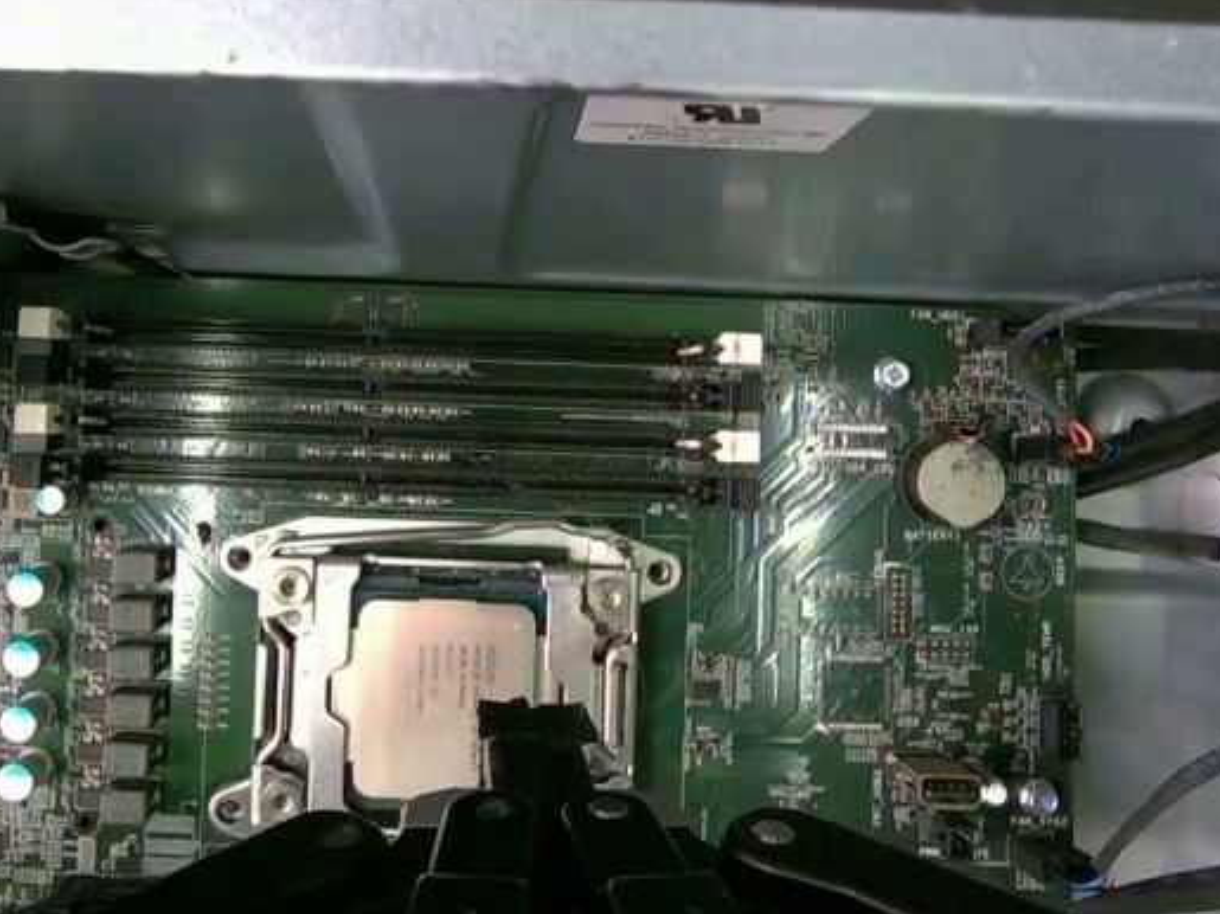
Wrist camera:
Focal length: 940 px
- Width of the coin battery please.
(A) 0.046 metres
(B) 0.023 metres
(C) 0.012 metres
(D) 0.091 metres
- B
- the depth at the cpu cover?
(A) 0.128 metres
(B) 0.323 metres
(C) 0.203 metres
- C
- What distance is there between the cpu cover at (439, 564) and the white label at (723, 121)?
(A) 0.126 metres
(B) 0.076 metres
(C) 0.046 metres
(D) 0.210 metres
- A
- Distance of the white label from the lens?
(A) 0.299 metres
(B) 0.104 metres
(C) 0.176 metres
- B
